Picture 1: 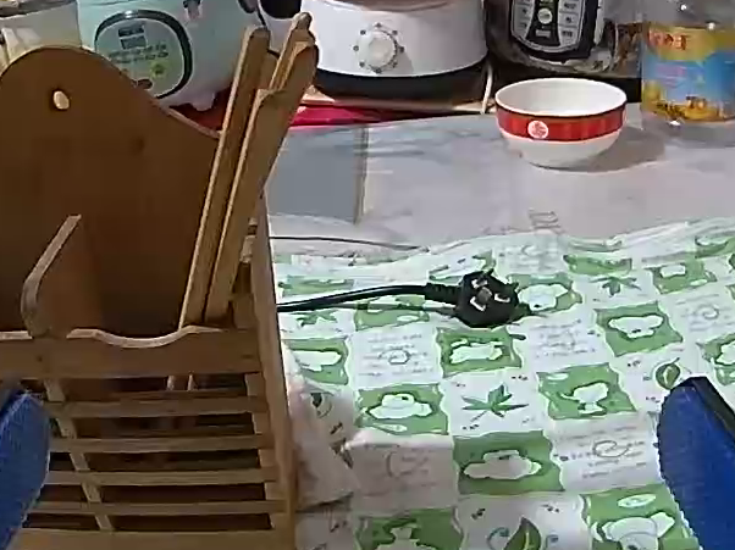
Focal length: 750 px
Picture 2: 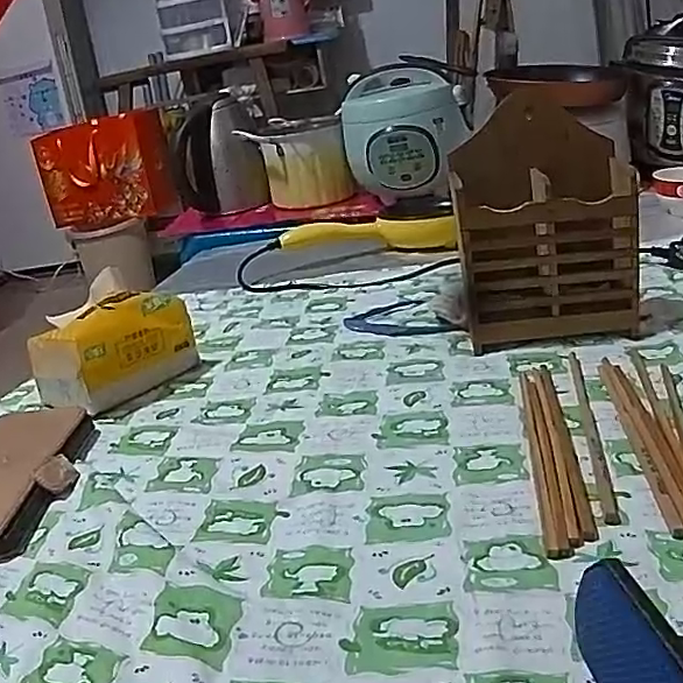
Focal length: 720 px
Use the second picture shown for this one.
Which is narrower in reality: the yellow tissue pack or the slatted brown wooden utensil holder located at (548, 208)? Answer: the yellow tissue pack
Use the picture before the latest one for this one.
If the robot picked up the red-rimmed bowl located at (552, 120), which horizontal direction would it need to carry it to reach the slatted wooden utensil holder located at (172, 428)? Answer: left
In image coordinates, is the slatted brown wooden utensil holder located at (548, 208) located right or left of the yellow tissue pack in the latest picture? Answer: right
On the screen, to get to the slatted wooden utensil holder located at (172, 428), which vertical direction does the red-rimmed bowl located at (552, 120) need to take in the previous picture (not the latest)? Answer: down
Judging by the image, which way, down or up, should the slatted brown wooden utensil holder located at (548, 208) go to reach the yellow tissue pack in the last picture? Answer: down
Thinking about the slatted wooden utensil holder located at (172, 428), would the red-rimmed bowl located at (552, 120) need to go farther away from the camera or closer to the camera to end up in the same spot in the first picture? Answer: closer
